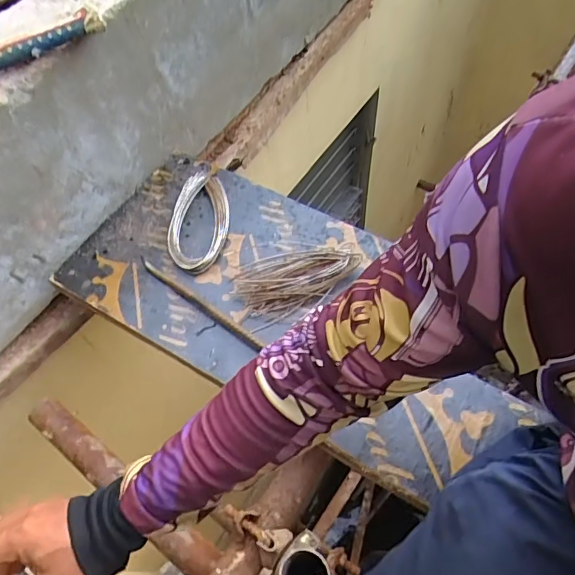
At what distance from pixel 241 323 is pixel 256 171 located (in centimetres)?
72.5

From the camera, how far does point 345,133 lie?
1572 mm

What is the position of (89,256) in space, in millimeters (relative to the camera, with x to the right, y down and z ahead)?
(-300, -48, 739)

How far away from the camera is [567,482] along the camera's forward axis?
41.5cm

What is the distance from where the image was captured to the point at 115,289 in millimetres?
700

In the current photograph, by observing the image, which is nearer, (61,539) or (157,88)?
(61,539)

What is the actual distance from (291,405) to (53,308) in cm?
54.7

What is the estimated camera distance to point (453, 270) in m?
0.251

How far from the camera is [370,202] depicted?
2198 mm

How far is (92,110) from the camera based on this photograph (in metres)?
0.681

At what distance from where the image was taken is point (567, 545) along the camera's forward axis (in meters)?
0.396

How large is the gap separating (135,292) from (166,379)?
0.364 metres

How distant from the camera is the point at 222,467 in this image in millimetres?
407

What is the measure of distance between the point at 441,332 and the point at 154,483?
10.78 inches

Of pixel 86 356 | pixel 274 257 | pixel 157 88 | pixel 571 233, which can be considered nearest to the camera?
pixel 571 233

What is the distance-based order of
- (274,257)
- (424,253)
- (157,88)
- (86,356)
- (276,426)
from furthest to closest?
(86,356)
(157,88)
(274,257)
(276,426)
(424,253)

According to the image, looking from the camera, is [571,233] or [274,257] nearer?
[571,233]

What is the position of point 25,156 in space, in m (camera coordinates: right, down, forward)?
(-0.337, -0.168, 0.627)

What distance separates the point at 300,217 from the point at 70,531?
0.509m

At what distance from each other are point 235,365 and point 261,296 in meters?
0.102

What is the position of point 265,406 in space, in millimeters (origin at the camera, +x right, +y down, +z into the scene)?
(-18, 95, 393)

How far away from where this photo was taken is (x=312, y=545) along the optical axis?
572 millimetres

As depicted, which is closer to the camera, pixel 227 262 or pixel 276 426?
pixel 276 426
